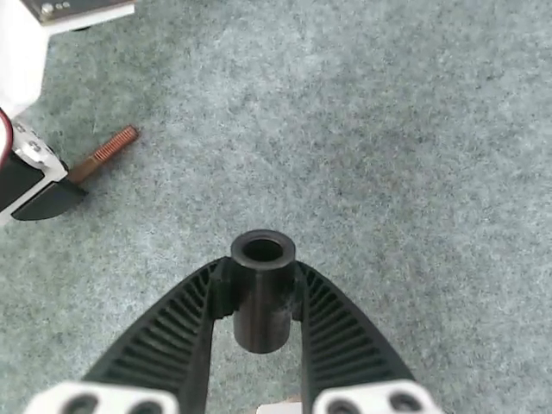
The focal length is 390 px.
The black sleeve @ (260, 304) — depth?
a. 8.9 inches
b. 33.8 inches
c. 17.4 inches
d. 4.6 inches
d. 4.6 inches
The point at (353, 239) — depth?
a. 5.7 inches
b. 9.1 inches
b. 9.1 inches
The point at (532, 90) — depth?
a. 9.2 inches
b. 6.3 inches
a. 9.2 inches
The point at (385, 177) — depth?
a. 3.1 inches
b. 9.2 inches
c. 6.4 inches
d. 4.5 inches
b. 9.2 inches
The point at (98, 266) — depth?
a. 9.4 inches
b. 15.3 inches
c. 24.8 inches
a. 9.4 inches
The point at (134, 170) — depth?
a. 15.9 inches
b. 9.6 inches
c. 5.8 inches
b. 9.6 inches
